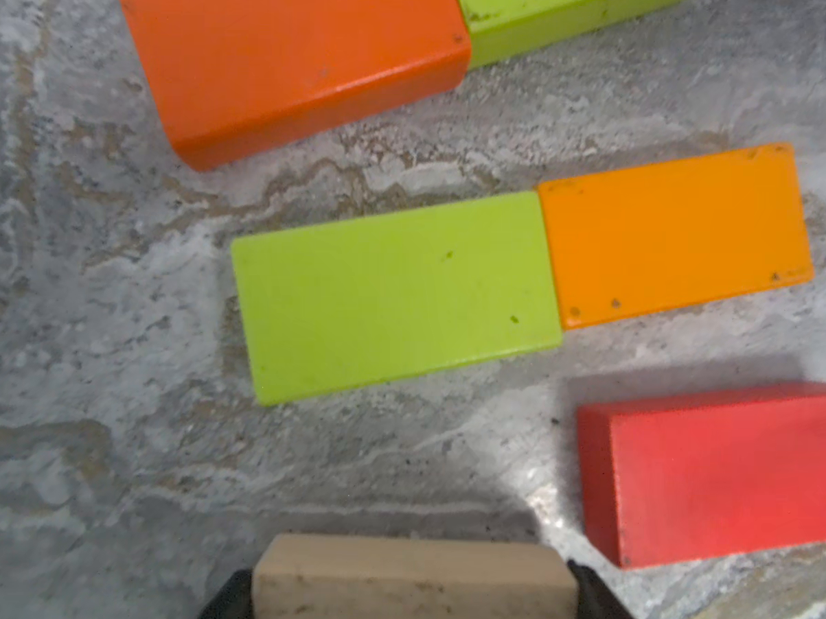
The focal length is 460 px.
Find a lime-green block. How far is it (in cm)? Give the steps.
Location: (421, 290)
Endpoints: (243, 322), (551, 271)
Size in pixels = sqrt((551 - 243)**2 + (322 - 271)**2) = 312 px
Physical size ~ 5.8 cm
Distance from the camera = focal length * physical size / size in pixels = 460 * 5.8 / 312 = 8.6 cm
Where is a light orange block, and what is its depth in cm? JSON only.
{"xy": [664, 235], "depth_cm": 9.2}
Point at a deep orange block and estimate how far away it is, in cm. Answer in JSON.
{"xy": [289, 41], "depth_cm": 8.5}
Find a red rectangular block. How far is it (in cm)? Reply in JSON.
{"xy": [742, 470], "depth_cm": 9.2}
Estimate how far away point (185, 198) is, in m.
0.094
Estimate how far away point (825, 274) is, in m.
0.109
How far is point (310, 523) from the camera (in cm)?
9.6
